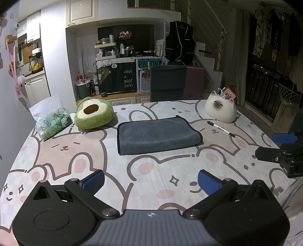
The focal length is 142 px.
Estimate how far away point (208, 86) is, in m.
2.318
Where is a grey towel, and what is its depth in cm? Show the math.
Pixel: (158, 134)
Opposite edges: (116, 140), (196, 130)
Apparent size = √((196 − 116)² + (140 − 130)²) = 81 px
Real size ≈ 29.6 cm
Depth = focal length × real size / apparent size = 142 × 29.6 / 81 = 51.9 cm
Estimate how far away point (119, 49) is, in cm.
181.0
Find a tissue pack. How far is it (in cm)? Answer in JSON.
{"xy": [52, 123], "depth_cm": 50.8}
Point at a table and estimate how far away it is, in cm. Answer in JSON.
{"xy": [151, 170], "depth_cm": 40.2}
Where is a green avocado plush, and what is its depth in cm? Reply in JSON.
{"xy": [94, 115], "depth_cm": 51.2}
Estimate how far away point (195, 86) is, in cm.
201.8
